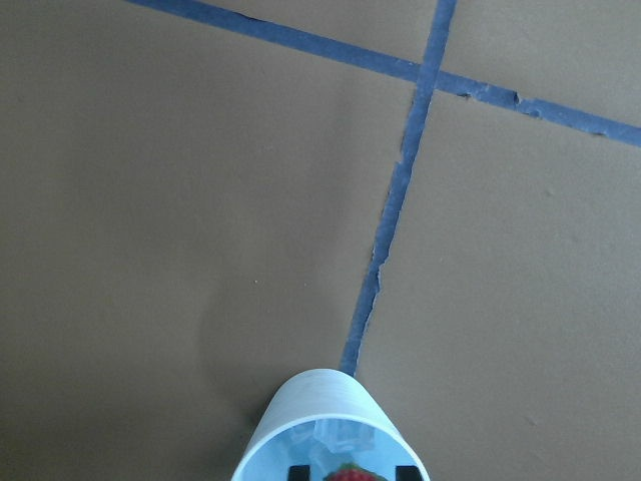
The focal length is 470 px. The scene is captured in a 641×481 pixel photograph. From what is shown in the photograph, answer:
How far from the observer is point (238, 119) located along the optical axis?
0.240m

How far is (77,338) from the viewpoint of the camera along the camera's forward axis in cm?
24.3

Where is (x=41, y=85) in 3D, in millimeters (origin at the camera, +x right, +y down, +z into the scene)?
(-141, -80, 234)

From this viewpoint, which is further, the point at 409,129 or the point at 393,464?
the point at 409,129

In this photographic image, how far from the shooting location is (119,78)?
236 mm

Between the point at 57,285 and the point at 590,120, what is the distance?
0.962ft

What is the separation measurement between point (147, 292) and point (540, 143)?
0.221 m

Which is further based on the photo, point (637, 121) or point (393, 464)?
point (637, 121)

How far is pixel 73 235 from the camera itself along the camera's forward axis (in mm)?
240

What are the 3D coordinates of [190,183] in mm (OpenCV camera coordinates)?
(-67, -31, 241)

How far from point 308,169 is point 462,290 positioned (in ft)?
0.342

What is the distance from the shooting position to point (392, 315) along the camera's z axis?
250 millimetres

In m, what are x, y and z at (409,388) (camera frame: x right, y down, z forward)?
(0.048, 0.079, 0.253)

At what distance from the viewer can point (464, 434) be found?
256 mm

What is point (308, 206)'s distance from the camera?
0.801ft

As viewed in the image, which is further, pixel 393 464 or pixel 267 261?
pixel 267 261

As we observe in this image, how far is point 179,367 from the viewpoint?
24.7 cm

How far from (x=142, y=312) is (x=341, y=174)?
12.6cm

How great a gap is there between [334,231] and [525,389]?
13.7cm

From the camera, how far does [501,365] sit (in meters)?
0.254

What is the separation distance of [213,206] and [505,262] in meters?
0.158
